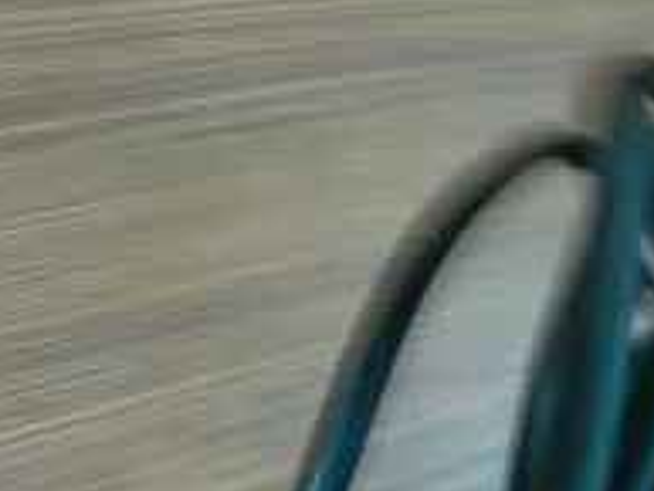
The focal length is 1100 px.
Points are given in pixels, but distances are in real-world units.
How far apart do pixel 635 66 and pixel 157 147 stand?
16.6 cm

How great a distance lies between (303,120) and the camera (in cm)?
30.8

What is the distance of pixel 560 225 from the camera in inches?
12.82

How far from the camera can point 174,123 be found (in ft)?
0.96

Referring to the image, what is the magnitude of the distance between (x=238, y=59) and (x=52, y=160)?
2.32 inches

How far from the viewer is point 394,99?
321mm

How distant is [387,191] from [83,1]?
3.52 inches

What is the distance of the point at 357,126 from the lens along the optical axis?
31.3 centimetres

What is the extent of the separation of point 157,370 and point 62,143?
5.9cm

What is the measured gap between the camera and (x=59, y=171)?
0.28 meters

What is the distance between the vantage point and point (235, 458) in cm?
26.3

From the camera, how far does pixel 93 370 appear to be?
261mm

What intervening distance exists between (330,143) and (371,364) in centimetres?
6.4

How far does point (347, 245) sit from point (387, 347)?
0.03 m

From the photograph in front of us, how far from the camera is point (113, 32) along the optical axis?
29.7cm

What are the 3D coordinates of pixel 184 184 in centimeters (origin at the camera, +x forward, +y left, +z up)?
(28.7, 3.4, 1.4)

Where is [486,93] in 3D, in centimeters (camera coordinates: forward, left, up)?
(33.5, -4.9, 4.6)

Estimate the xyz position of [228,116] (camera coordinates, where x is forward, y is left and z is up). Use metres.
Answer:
(0.300, 0.024, 0.033)
